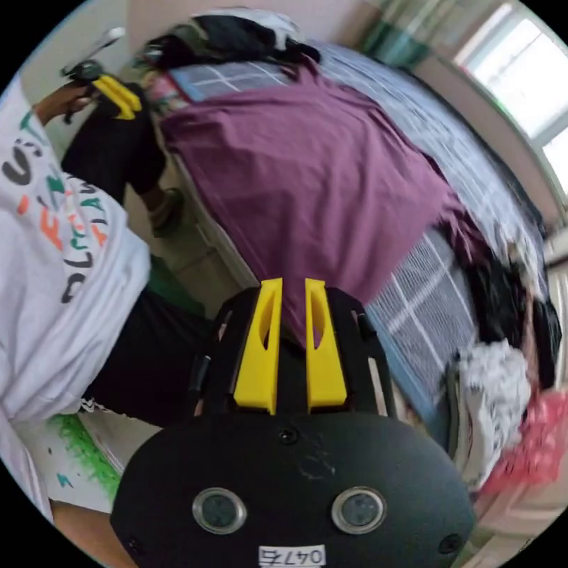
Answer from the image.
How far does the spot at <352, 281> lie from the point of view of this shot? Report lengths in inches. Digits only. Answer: 11.7
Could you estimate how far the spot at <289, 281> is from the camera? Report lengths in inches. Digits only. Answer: 11.1
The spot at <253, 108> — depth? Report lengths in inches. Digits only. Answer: 14.1
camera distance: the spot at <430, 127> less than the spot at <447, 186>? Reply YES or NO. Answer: NO
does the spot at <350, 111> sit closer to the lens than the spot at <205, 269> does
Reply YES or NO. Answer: YES
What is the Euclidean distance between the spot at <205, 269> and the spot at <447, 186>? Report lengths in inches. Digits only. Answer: 36.7
